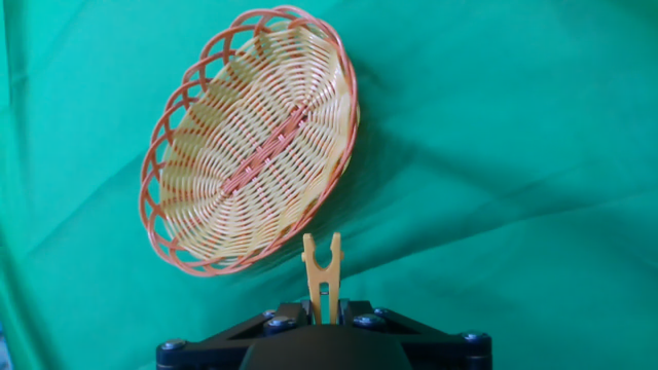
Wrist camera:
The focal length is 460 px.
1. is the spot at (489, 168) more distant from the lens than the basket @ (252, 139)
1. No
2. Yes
1
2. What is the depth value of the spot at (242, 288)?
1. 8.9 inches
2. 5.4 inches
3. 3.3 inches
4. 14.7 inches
4
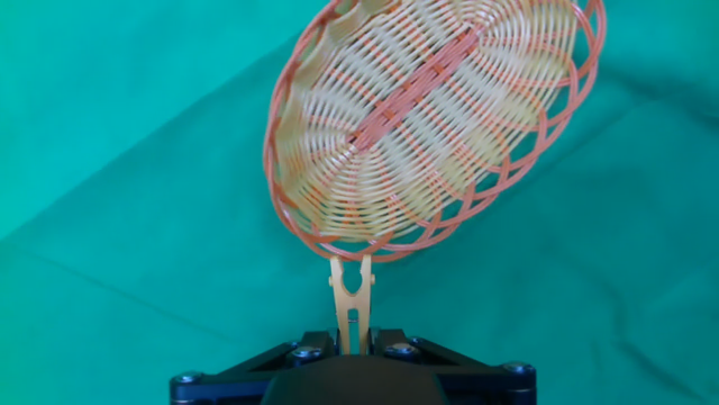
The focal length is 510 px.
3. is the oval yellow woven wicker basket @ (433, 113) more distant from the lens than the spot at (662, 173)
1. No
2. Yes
1
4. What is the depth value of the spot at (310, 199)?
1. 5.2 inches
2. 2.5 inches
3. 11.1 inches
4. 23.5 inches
3
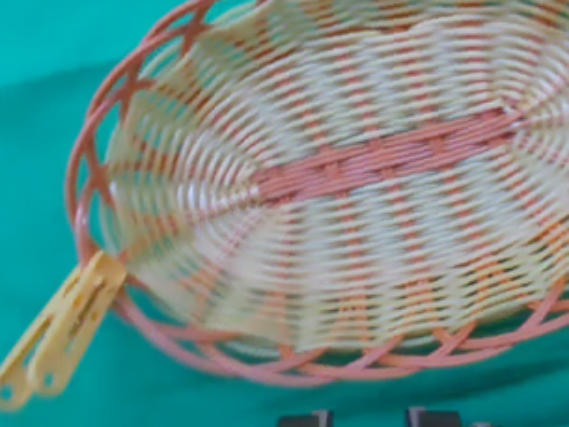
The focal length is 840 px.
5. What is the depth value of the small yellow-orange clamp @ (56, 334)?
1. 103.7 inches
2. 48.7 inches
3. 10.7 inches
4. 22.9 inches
3
